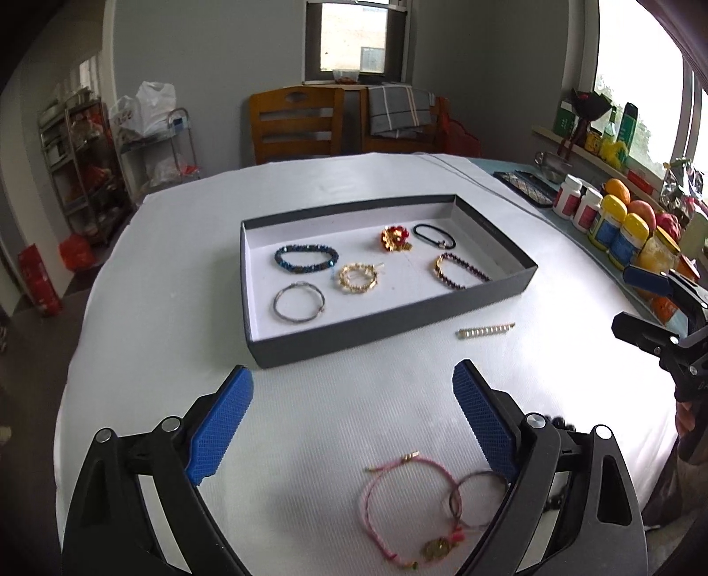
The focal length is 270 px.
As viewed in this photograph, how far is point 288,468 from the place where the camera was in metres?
0.150

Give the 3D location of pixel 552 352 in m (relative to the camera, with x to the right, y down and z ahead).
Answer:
(0.202, 0.060, 0.218)

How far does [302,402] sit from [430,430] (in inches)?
3.76

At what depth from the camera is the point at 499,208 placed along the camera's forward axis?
428 millimetres

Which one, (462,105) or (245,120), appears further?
(462,105)

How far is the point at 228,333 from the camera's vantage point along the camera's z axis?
225 mm

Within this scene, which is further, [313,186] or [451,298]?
[313,186]

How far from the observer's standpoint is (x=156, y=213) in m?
0.384

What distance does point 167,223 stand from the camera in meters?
0.359

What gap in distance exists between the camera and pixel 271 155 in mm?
1068

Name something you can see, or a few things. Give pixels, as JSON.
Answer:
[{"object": "pink cord bracelet", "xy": [398, 505]}, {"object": "thin ring bangle", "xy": [476, 499]}]

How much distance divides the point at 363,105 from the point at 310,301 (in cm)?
108.5

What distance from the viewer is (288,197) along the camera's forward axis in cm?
40.7

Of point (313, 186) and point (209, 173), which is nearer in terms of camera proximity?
point (313, 186)

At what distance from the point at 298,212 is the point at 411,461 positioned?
0.887 ft

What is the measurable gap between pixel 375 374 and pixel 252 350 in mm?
94

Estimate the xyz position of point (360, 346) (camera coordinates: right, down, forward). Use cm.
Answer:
(0.5, 4.4, 22.3)

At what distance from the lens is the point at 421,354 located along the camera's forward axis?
219 mm
